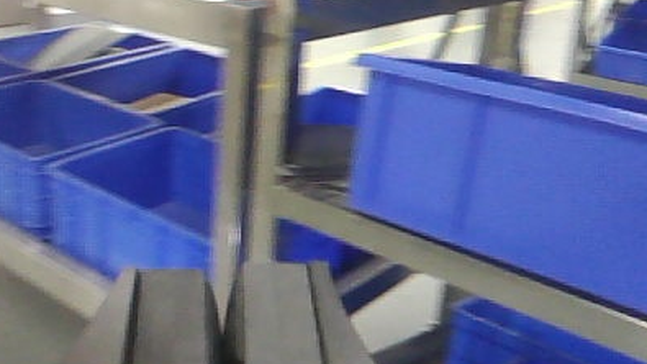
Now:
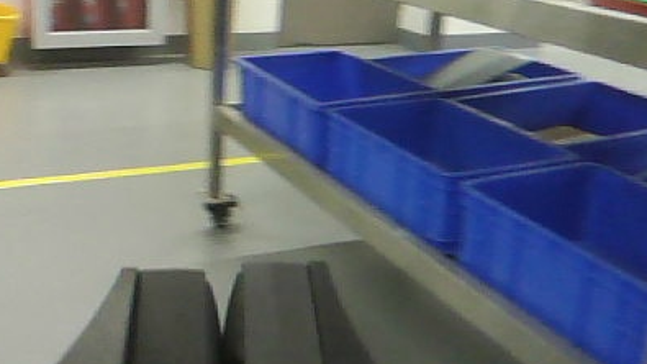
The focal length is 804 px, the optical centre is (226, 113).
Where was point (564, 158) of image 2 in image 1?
[148, 126]
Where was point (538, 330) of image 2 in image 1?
hidden
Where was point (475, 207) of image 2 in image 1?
[63, 188]
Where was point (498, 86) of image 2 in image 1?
[96, 61]
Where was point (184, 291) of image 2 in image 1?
on the gripper
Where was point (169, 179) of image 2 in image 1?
out of view
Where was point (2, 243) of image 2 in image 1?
out of view
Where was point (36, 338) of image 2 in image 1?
out of view
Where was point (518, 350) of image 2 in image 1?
hidden
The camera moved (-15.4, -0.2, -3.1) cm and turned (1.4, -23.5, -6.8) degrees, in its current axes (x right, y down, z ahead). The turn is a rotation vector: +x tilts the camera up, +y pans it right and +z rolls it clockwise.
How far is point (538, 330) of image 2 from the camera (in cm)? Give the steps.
In image 1: hidden, so can't triangulate
Depth by eye: about 125.6 cm
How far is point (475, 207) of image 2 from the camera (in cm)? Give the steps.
In image 1: (63, 188)
Lens distortion: small
With the camera's turn undone = (63, 188) rotated by (-1.4, 23.5, 6.8) degrees = (388, 208)
Shift in x = 388 - 475 = -87 px
Pixels from centre = 388 - 226 = 162 px
Depth = (focal length * move right - pixels from centre * move ahead) / shift = (804 * (-15.4) - 162 * (-3.1)) / (-87) = (-12381.6 - (-502.2)) / (-87) = -11879.4 / (-87) = 136.5 cm
